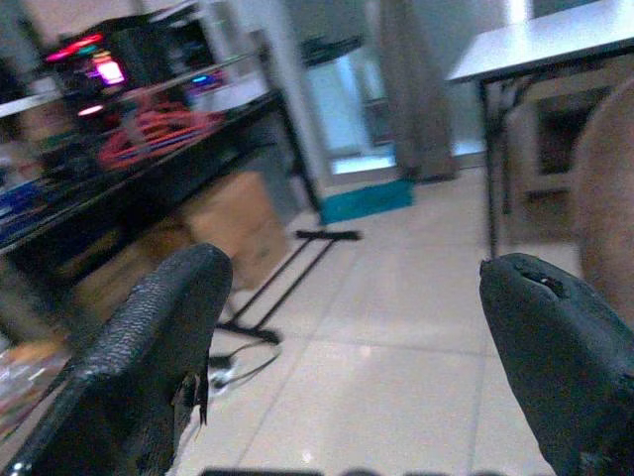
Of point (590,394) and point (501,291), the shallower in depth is point (590,394).
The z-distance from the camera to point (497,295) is 0.093 meters.
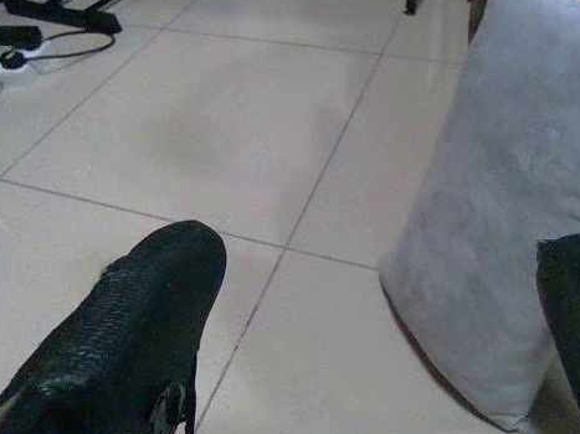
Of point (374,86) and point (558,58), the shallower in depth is point (558,58).
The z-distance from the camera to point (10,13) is 1.401 meters.
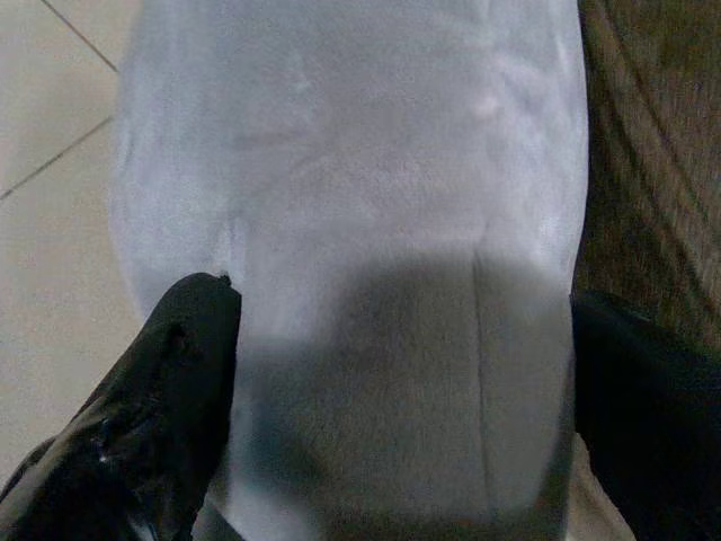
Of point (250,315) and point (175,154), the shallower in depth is point (250,315).
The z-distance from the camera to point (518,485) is 0.068 meters.
